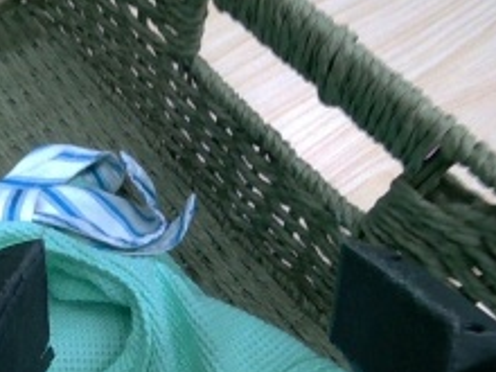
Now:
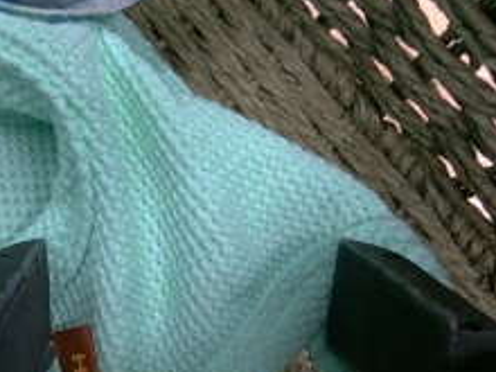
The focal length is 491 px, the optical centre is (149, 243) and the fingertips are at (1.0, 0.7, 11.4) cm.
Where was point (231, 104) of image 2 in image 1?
[227, 300]
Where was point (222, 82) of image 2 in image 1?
[221, 286]
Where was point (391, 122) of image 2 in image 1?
[323, 310]
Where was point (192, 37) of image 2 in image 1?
[203, 261]
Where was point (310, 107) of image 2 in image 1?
[274, 301]
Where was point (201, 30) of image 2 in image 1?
[208, 257]
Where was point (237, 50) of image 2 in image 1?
[229, 269]
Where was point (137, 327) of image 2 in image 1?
out of view
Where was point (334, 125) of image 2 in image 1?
[290, 312]
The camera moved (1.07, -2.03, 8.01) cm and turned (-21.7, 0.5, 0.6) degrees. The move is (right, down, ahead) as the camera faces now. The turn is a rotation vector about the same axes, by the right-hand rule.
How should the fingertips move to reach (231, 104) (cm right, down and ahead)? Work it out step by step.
Same point in image 1: (227, 300)
Lens distortion: small
Without the rotation = (227, 300) rotated by (21.7, -0.5, -0.6) degrees = (224, 110)
Parallax in x = 224 - 231 = -7 px, too small to triangulate
Depth ≈ 12.6 cm
Right of the camera = (x - centre x) · depth / focal length = (231 - 149) · 12.6 / 491 = 2.1 cm
Down from the camera = (y - centre y) · depth / focal length = (104 - 243) · 12.6 / 491 = -3.6 cm
Offset = (right, down, depth) - fingertips = (2.1, -3.6, 12.6) - (1.0, 0.7, 11.4) = (1.1, -4.3, 1.2) cm
Would closing now pinch that exact spot? no
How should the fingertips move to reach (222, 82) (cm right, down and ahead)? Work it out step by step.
Same point in image 1: (221, 286)
Lens distortion: small, but the shift is too small to rely on once the turn is undone
Depth ≈ 12.6 cm
Right of the camera = (x - centre x) · depth / focal length = (222 - 149) · 12.6 / 491 = 1.9 cm
Down from the camera = (y - centre y) · depth / focal length = (82 - 243) · 12.6 / 491 = -4.1 cm
Offset = (right, down, depth) - fingertips = (1.9, -4.1, 12.6) - (1.0, 0.7, 11.4) = (0.9, -4.8, 1.2) cm
Would closing now pinch that exact spot? no
